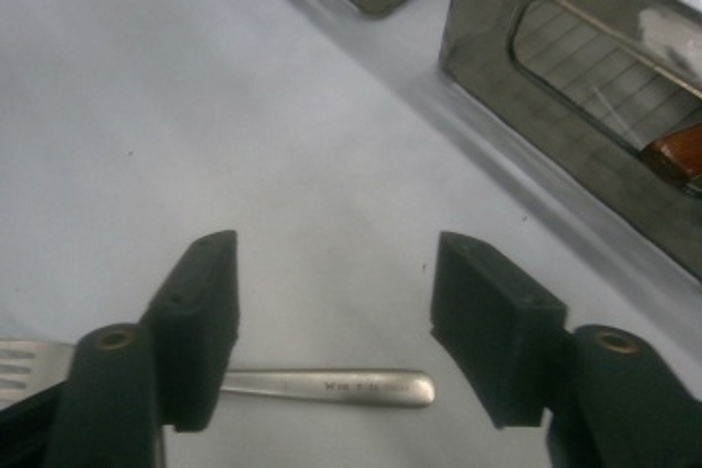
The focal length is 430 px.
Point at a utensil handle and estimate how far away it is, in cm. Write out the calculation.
Pixel: (371, 387)
Edge pixels: (327, 403), (329, 372)
Size in pixels = √((329 - 327)² + (403 - 372)²) = 31 px
Actual size ≈ 1.1 cm
Distance from the camera = focal length × actual size / size in pixels = 430 × 1.1 / 31 = 15.3 cm
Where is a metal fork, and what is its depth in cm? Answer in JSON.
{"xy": [32, 365], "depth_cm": 17.4}
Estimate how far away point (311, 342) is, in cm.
16.2
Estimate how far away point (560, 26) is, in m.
0.198
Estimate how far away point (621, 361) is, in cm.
6.1
